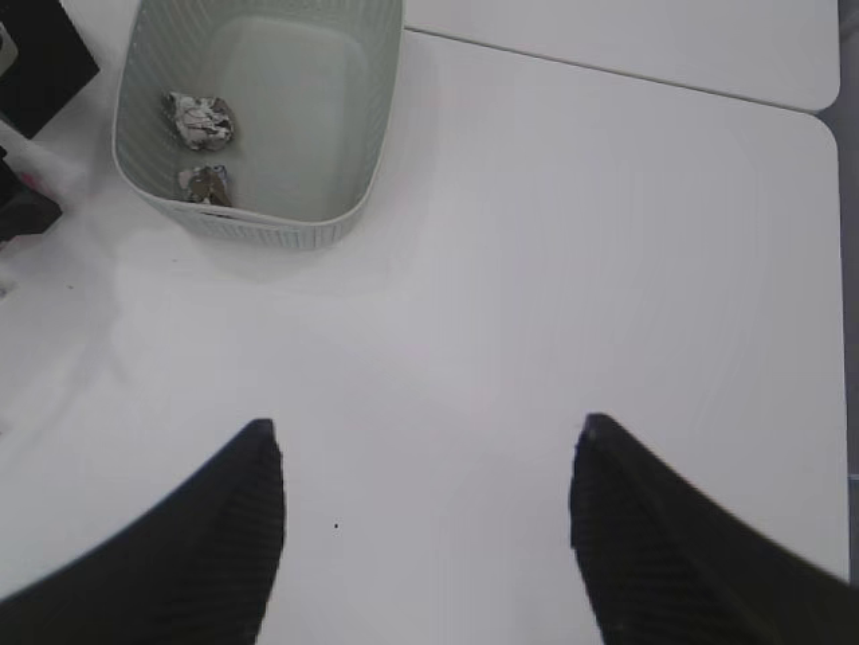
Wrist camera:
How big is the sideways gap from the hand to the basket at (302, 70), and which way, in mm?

Relative to the jaws, the side-to-side position of the basket at (302, 70) is 85 mm to the left.

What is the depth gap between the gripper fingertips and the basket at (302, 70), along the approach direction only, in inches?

Along where the gripper points, the separation between its tips and the basket at (302, 70) is 16.9 in.

